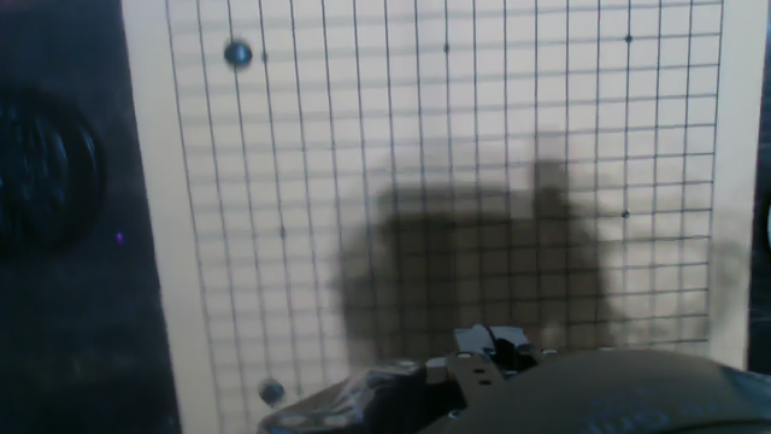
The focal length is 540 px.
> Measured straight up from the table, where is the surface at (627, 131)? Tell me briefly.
It's 0.000m up.
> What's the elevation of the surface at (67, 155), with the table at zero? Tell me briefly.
It's 0.043m up.
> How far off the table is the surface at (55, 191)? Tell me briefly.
It's 0.043m up.
